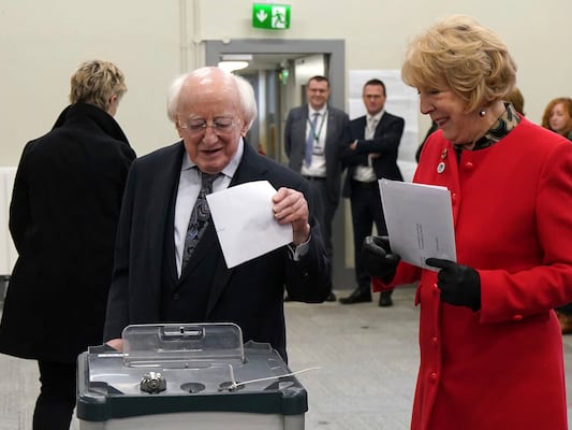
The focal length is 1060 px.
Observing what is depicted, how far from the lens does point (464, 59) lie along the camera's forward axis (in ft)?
6.99

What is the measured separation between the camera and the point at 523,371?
2.19 m

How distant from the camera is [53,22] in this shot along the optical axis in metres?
8.45

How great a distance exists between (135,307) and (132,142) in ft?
20.5

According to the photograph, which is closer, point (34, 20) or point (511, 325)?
point (511, 325)

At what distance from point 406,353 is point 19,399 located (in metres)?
2.37

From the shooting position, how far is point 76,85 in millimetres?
3757

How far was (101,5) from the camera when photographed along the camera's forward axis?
28.0ft

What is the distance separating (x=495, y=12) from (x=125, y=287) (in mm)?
7150

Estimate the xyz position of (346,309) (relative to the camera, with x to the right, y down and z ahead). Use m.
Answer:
(0.47, 0.73, 8.18)

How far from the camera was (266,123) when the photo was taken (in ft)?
39.7

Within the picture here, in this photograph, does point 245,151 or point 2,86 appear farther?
point 2,86

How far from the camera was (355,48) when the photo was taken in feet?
29.4

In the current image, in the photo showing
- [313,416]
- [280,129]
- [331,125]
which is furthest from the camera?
[280,129]

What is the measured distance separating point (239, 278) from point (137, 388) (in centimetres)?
63

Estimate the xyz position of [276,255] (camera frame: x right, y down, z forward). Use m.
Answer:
(-0.02, 0.10, 2.51)

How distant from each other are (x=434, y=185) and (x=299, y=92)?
325 inches

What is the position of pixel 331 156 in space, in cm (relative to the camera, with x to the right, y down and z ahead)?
(36, -46, 838)

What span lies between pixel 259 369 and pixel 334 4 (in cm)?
717

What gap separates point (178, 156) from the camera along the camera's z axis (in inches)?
103

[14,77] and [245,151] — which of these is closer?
[245,151]

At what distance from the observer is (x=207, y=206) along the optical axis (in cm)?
254

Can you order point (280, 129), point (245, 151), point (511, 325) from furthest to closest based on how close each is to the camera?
point (280, 129), point (245, 151), point (511, 325)
